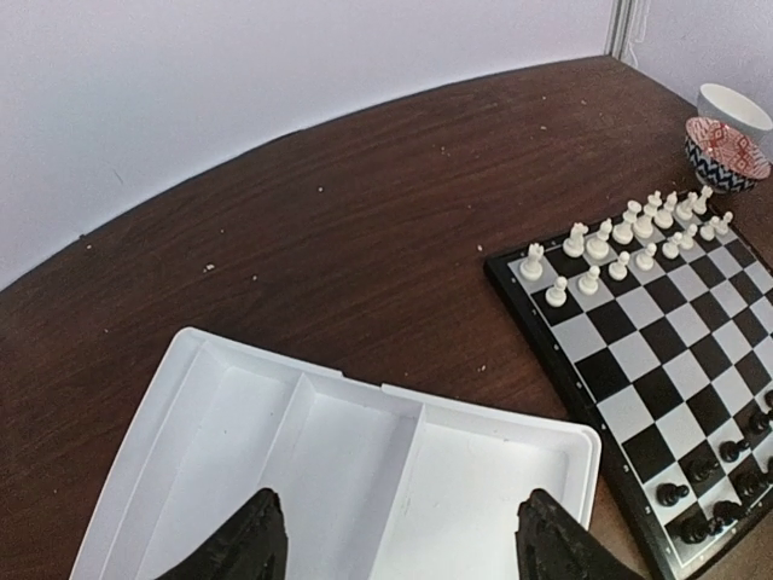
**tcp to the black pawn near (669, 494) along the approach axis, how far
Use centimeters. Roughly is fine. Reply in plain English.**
Projected onto the approach axis, the distance from the fingertips to the black pawn near (669, 494) comes to 6 cm.

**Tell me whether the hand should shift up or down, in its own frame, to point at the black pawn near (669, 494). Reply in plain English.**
To aim directly at the black pawn near (669, 494), the end effector must shift, in its own frame, down.

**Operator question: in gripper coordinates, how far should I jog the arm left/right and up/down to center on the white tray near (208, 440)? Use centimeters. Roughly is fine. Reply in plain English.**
In gripper coordinates, pointing the fingers straight at the white tray near (208, 440) calls for a shift of 14 cm left and 11 cm down.

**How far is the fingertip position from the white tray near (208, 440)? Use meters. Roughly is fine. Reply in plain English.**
The gap from the gripper tips to the white tray near (208, 440) is around 0.22 m.

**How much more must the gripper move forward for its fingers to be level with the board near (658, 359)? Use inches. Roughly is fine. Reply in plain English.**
Along the gripper's pointing direction, the board near (658, 359) lies ahead of the fingertips by 6 in.

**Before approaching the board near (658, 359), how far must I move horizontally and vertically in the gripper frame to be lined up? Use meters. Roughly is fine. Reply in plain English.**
The in-plane displacement from the gripper axis to the board near (658, 359) amounts to 0.19 m right and 0.06 m down.

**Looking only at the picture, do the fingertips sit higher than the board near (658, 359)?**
No.

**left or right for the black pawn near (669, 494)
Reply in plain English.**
The side of the gripper that the black pawn near (669, 494) is on is the right.

